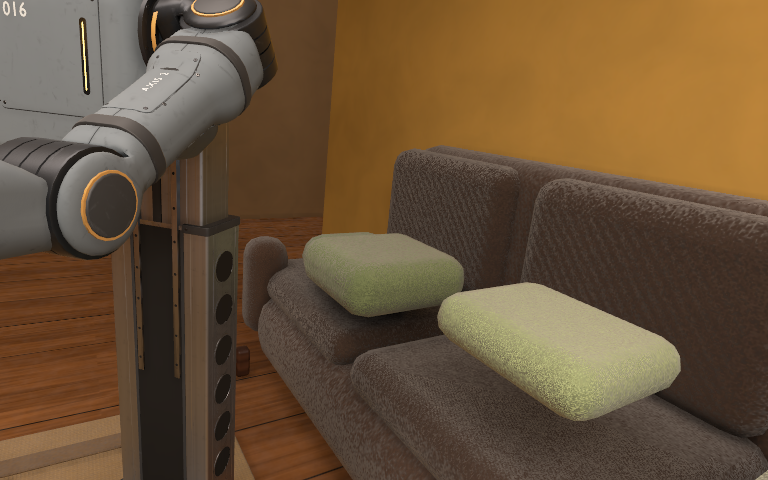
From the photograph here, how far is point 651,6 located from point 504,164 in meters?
0.659

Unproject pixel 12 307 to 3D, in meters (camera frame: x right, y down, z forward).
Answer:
(-1.967, 0.357, 2.502)

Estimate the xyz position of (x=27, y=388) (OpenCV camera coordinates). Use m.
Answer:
(-1.406, 0.586, 1.863)

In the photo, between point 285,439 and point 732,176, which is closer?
point 732,176

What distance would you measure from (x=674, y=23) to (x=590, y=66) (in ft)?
0.924

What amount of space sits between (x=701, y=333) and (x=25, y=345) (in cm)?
262.6

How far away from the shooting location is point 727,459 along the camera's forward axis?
41.56 inches

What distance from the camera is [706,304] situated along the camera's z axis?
1.132 metres

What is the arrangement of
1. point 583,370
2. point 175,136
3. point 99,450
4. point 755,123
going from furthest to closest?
point 99,450 → point 755,123 → point 583,370 → point 175,136

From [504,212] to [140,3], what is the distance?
1.364m

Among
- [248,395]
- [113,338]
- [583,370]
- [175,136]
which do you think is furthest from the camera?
[113,338]

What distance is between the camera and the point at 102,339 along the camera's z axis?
2279 millimetres

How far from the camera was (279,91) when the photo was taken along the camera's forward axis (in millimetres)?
4713

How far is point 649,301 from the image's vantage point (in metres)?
1.247

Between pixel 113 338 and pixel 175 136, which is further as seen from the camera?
pixel 113 338

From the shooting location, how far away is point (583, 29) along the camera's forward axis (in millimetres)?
1661

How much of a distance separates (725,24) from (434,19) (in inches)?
52.85

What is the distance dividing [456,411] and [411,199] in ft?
3.824

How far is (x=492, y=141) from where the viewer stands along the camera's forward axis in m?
2.055

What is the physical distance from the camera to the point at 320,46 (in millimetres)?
4809

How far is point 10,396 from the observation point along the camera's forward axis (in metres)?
1.806

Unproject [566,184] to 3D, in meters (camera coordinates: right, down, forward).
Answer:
(0.575, -0.175, 1.488)

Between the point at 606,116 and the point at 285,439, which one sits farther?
the point at 285,439
